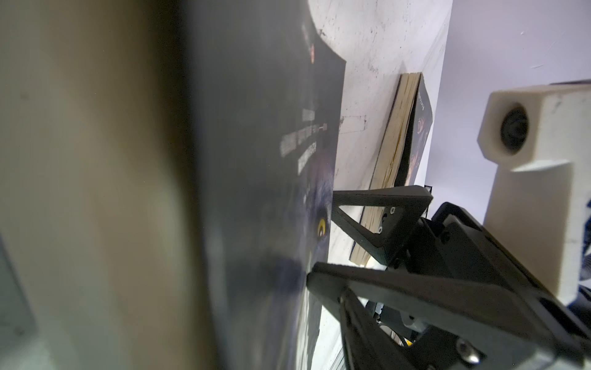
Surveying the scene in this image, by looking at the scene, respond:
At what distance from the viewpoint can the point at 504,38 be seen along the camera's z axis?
350mm

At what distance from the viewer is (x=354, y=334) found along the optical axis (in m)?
0.077

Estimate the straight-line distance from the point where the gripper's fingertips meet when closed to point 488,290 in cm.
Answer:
8.2

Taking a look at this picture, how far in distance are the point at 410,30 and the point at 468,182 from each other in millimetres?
419

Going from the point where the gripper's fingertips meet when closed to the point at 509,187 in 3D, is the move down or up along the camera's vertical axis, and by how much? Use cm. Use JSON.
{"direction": "up", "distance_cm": 4.8}

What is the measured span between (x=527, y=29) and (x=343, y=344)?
0.518 m

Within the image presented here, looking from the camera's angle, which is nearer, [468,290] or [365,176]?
[468,290]

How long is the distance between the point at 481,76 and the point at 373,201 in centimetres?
42.7

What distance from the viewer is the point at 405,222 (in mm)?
157

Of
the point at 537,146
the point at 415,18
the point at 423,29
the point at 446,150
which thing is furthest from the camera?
the point at 446,150

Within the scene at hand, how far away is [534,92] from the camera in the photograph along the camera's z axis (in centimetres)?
8.0

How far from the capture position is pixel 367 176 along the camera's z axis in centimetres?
22.8

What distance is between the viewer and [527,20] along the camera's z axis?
326 mm

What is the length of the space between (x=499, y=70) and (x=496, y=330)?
486 millimetres

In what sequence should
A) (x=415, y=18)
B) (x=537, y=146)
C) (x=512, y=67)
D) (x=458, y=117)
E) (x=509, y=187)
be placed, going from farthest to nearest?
(x=458, y=117) → (x=512, y=67) → (x=415, y=18) → (x=509, y=187) → (x=537, y=146)

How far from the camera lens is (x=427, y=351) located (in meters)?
0.095

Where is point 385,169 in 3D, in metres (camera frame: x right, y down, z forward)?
(0.107, -0.013, 0.232)

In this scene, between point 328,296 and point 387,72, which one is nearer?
point 328,296

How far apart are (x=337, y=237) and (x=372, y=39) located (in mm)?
165

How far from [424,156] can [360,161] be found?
291 mm

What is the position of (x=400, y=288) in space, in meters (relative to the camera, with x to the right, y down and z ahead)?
(0.045, 0.040, 0.085)

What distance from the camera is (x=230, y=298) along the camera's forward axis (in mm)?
96

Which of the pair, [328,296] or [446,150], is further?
[446,150]

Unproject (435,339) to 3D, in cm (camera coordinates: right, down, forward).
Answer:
(6.5, 6.5, 9.3)

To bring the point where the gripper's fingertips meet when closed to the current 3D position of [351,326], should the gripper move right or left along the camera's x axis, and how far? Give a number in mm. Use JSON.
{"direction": "right", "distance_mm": 24}

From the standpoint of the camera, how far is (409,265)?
6.11 inches

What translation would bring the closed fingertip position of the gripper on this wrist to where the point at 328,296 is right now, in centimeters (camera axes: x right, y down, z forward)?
(2.0, 0.2, 0.8)
